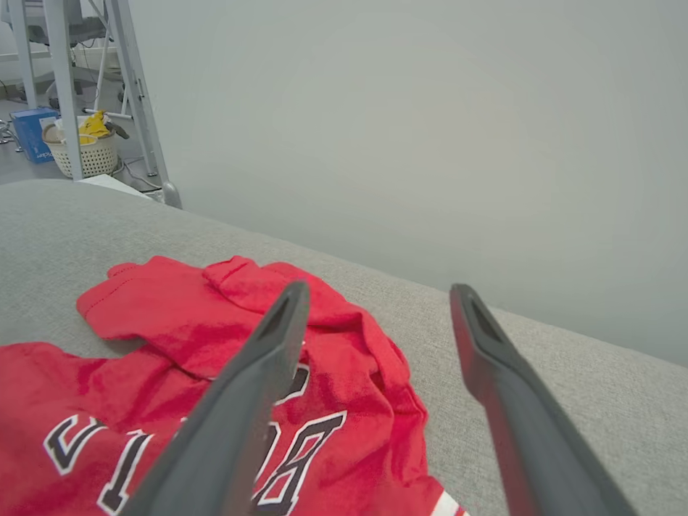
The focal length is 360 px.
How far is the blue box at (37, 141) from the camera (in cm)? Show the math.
True size ≈ 21.4 cm
Opposite edges: (33, 109), (41, 162)
Size in the image = √((41 - 33)² + (162 - 109)²) = 54 px
Distance = focal length × true size / size in the image = 360 × 21.4 / 54 = 142.7 cm
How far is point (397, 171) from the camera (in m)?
0.54
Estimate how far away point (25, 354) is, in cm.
20.8
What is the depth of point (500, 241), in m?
0.51
